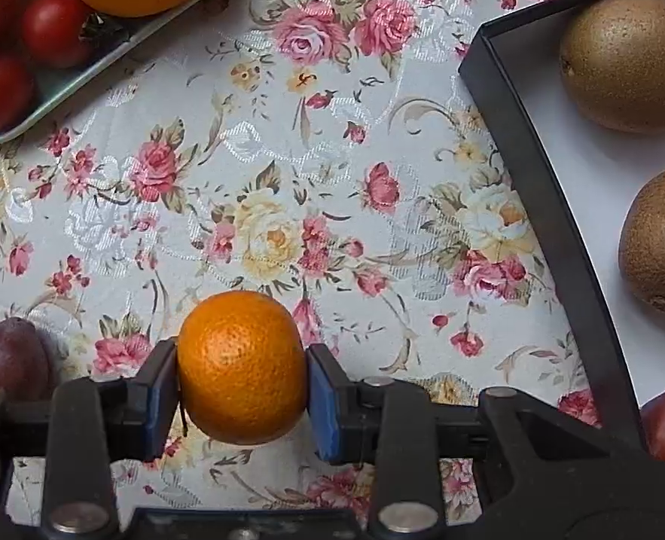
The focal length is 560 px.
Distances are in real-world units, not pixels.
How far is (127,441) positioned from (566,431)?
0.244 ft

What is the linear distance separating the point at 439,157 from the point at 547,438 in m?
0.140

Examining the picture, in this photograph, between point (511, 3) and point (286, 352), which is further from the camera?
point (511, 3)

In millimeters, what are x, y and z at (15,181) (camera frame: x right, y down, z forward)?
(-134, -36, 210)

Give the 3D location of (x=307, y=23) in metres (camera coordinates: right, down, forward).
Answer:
(-0.008, -0.098, 0.209)

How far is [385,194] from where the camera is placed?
0.206 metres

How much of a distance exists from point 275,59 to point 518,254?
120mm

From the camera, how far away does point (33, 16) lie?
7.18 inches

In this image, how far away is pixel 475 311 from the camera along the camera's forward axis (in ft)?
0.669

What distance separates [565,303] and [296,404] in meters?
0.122

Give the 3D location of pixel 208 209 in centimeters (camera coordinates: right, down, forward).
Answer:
(-4.6, -2.3, 20.7)

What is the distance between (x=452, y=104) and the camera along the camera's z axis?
20.7 cm

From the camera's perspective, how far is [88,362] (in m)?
0.205

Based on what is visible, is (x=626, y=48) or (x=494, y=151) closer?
(x=626, y=48)

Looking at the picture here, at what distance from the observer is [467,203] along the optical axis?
0.674ft

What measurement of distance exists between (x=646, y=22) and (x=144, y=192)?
0.198m

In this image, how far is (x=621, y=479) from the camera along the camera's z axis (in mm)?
65

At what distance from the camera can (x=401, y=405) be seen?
91 mm

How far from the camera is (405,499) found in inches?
2.52

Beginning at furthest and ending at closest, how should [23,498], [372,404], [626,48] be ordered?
[23,498], [626,48], [372,404]

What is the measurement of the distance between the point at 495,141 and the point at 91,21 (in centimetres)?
16.3

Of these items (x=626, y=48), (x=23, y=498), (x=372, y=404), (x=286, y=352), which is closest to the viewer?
(x=372, y=404)

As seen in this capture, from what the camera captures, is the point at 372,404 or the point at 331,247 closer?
the point at 372,404
